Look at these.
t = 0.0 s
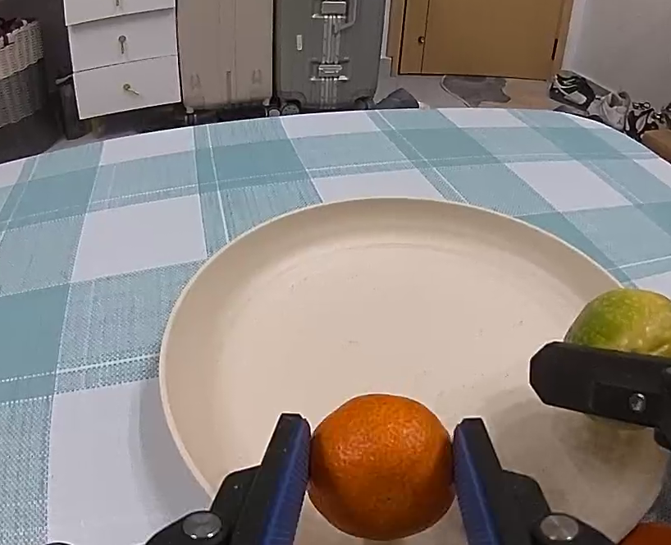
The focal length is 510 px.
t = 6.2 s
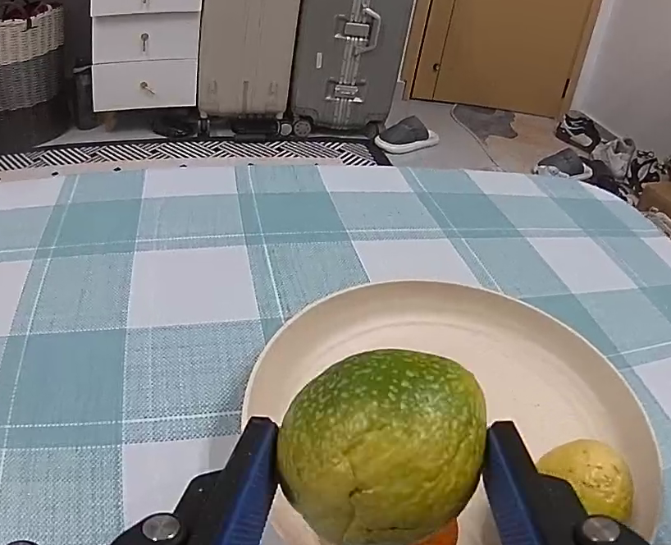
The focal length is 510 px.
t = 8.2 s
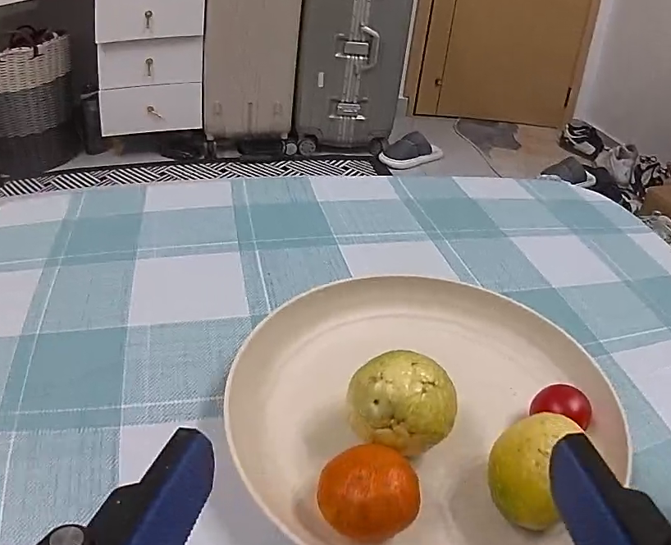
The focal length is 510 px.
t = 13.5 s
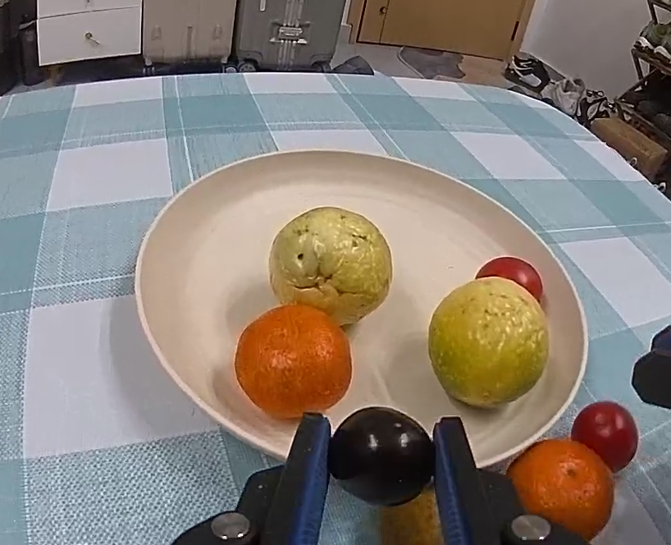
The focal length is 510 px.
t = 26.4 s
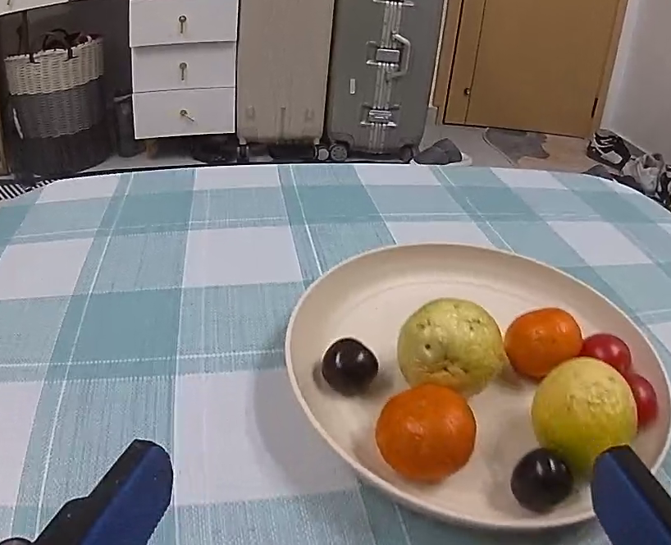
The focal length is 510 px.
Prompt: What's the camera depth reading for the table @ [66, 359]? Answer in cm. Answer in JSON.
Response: {"answer_cm": 24.7}

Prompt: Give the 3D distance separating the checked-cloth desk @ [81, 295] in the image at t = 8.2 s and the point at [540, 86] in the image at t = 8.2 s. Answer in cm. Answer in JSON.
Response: {"answer_cm": 250.2}

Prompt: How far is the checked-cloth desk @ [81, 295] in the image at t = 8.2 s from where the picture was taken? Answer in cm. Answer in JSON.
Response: {"answer_cm": 31.2}

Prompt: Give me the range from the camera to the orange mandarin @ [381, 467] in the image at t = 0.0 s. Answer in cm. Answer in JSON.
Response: {"answer_cm": 11.4}

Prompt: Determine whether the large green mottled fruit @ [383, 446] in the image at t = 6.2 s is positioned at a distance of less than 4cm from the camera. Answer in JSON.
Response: {"answer": false}

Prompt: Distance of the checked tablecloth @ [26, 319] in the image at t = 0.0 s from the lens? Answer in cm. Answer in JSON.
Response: {"answer_cm": 22.2}

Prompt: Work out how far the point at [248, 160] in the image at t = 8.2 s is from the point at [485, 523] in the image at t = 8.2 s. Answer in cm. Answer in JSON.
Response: {"answer_cm": 155.8}

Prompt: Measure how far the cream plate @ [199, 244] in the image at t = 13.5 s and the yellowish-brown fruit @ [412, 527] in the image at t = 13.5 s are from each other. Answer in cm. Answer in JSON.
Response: {"answer_cm": 16.0}

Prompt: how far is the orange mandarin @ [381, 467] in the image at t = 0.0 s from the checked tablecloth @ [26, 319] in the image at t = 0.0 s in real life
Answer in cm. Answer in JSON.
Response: {"answer_cm": 20.1}

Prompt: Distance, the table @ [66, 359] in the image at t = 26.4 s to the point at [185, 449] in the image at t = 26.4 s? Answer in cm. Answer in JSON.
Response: {"answer_cm": 9.5}

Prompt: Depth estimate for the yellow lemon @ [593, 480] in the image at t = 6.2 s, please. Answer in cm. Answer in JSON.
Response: {"answer_cm": 16.1}

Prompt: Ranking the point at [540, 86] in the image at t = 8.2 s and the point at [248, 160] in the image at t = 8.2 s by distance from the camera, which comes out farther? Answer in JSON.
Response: {"answer": "point at [540, 86] in the image at t = 8.2 s"}

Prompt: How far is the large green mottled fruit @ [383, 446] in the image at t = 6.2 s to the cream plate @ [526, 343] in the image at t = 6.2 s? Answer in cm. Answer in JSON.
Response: {"answer_cm": 20.3}

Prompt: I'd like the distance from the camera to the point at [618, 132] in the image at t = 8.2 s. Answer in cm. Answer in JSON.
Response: {"answer_cm": 212.0}

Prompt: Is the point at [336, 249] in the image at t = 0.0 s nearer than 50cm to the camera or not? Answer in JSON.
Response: {"answer": true}

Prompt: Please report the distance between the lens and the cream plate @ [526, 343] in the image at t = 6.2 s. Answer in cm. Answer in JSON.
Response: {"answer_cm": 27.5}

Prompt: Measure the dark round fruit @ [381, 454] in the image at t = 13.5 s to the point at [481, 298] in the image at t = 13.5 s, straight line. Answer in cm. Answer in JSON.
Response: {"answer_cm": 8.5}

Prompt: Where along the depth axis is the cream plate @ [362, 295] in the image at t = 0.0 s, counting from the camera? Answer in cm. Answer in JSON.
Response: {"answer_cm": 23.2}

